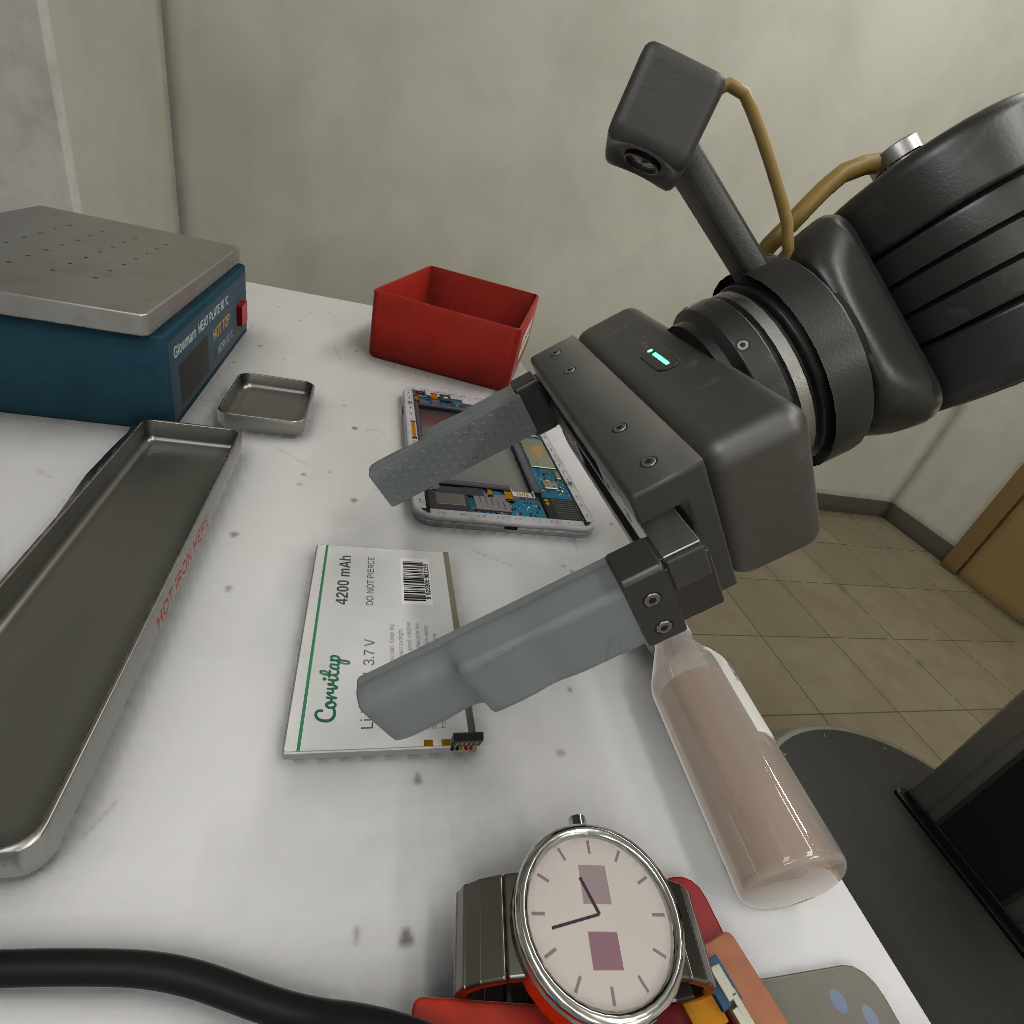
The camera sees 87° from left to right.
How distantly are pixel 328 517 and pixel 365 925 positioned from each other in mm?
184

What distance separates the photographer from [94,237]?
367 mm

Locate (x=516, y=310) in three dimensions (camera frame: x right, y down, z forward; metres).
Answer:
(0.005, -0.244, 0.646)

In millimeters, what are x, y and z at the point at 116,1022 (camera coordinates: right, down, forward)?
(-84, 109, 114)

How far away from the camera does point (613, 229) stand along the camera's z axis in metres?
1.604

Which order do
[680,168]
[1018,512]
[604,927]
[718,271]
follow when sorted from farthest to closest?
[1018,512]
[718,271]
[680,168]
[604,927]

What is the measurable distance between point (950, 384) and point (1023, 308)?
24 mm

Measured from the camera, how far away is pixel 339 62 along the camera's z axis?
4.189ft

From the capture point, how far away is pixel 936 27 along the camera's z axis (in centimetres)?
147.3

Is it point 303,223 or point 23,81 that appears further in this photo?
point 303,223

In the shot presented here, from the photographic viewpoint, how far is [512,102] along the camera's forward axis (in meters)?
1.384

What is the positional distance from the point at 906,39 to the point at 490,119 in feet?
3.878

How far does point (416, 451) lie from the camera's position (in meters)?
0.233

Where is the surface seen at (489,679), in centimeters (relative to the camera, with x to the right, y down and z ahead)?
(-0.6, 4.2, 13.2)

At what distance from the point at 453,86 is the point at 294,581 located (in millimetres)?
1563

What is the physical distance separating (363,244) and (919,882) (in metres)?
1.770

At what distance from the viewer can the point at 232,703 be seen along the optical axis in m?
0.180

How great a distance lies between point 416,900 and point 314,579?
0.131m

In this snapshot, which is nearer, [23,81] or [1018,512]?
[23,81]

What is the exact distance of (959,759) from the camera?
780mm

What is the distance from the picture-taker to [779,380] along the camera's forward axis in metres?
0.150

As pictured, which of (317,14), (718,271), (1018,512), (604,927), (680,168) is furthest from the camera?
(1018,512)

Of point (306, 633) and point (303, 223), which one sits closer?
point (306, 633)
